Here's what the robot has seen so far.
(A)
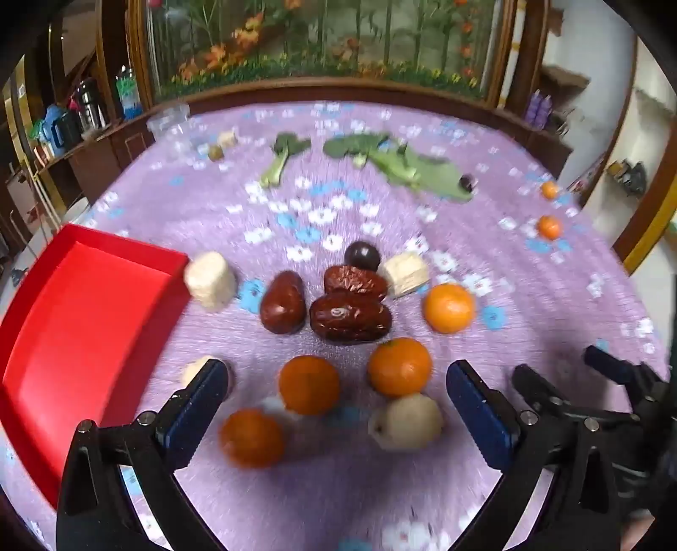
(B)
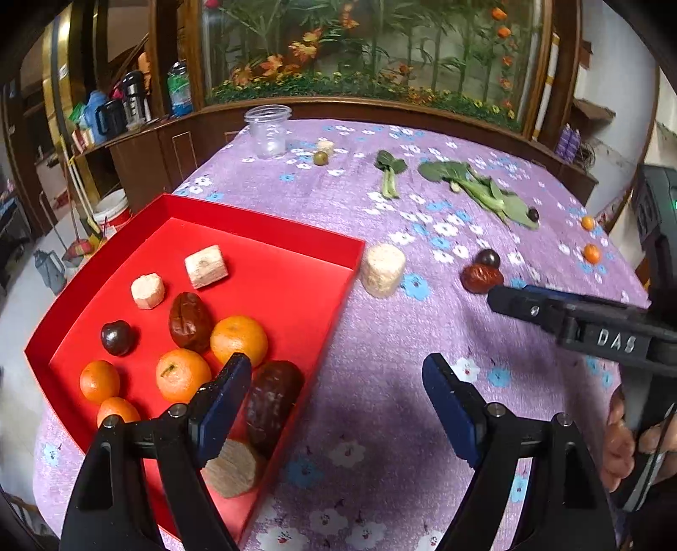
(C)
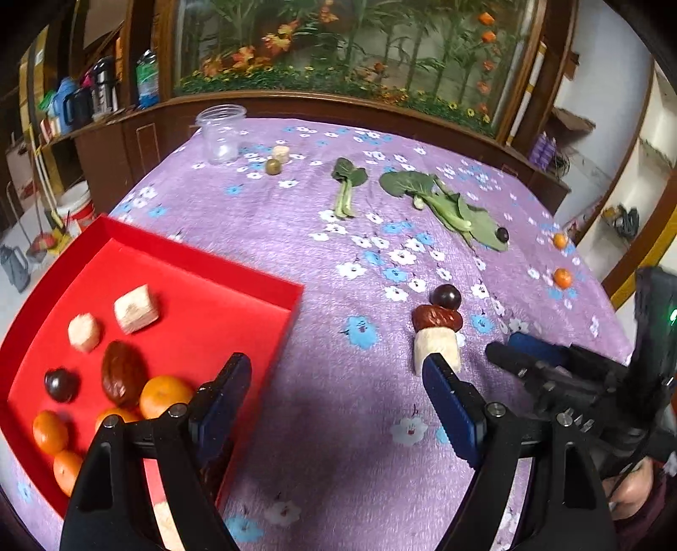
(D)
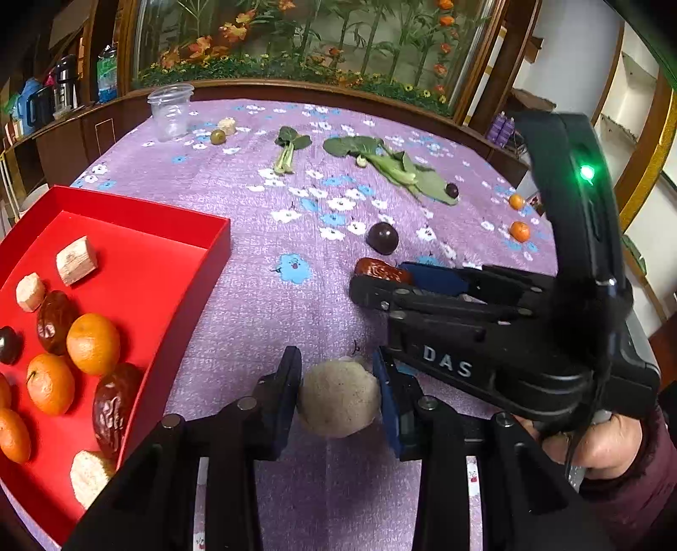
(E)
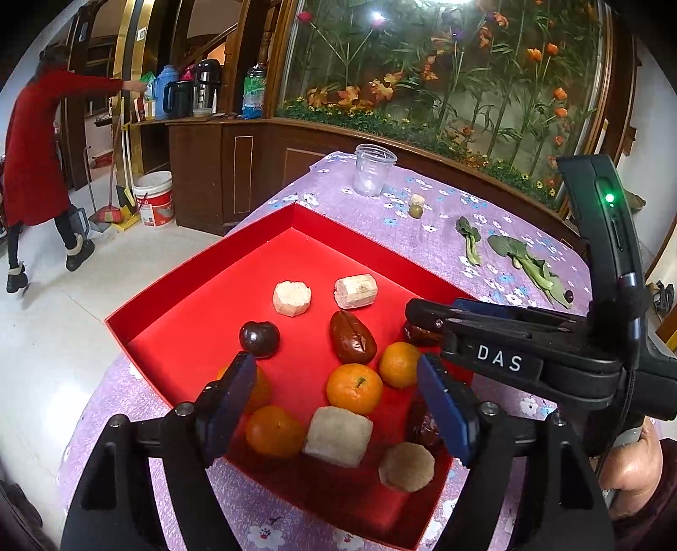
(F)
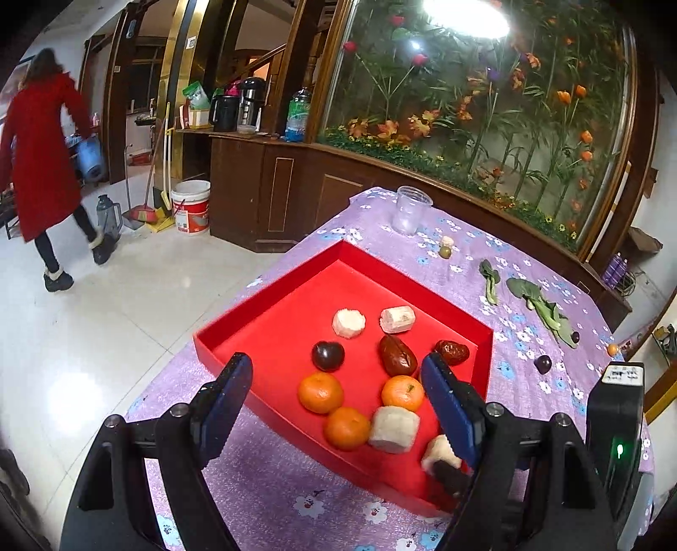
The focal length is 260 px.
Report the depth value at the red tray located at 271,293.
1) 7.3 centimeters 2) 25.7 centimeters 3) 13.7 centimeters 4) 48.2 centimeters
2) 25.7 centimeters
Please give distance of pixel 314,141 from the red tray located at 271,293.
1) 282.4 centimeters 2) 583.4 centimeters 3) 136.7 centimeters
3) 136.7 centimeters
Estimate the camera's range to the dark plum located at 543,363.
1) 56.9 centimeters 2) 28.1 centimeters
2) 28.1 centimeters
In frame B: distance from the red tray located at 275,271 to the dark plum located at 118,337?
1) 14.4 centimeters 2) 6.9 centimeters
1) 14.4 centimeters
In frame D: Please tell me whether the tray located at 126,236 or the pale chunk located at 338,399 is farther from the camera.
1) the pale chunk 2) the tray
2) the tray
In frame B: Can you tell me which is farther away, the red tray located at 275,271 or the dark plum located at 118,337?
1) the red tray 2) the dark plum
1) the red tray
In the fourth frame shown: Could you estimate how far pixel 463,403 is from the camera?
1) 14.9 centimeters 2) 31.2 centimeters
1) 14.9 centimeters
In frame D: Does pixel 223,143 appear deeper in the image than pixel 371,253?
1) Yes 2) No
1) Yes
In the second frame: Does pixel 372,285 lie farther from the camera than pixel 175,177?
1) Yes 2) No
2) No
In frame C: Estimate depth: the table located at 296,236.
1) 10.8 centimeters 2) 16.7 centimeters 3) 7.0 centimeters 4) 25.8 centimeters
4) 25.8 centimeters
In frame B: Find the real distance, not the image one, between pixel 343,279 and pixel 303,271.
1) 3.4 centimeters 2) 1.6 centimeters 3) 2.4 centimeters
1) 3.4 centimeters
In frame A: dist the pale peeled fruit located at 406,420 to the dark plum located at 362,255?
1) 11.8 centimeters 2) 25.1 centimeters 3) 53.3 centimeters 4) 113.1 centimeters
1) 11.8 centimeters
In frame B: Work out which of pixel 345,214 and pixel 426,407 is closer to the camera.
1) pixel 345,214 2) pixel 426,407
2) pixel 426,407
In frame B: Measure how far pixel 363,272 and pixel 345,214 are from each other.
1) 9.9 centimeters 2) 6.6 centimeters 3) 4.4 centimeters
1) 9.9 centimeters
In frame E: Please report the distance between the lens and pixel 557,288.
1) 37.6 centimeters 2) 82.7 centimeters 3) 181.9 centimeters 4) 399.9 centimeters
1) 37.6 centimeters
